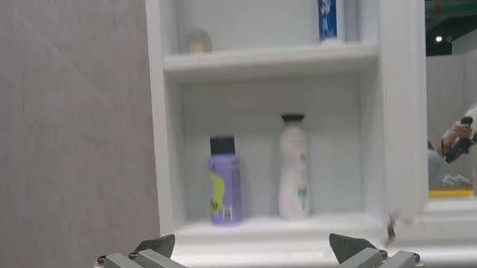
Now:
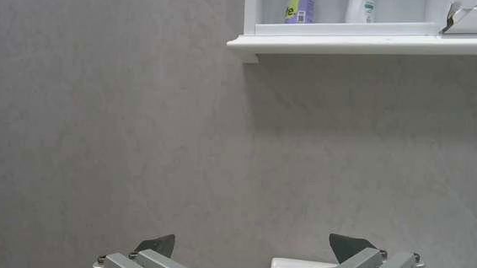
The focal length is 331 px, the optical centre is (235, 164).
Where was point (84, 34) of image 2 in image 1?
out of view
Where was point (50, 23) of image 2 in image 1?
out of view
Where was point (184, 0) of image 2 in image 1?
[95, 178]
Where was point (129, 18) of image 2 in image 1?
[31, 199]
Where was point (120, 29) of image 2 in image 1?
[21, 212]
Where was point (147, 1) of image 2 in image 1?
[51, 180]
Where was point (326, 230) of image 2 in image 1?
out of view
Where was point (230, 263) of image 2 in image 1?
out of view
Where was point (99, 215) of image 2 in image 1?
out of view
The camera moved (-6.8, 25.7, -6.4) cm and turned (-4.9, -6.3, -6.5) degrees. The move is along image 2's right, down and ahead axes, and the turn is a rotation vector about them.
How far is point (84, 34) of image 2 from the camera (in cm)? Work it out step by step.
In image 1: out of view, so can't triangulate
Depth: about 65.4 cm
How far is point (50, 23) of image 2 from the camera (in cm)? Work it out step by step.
In image 1: out of view, so can't triangulate
Depth: about 66.5 cm
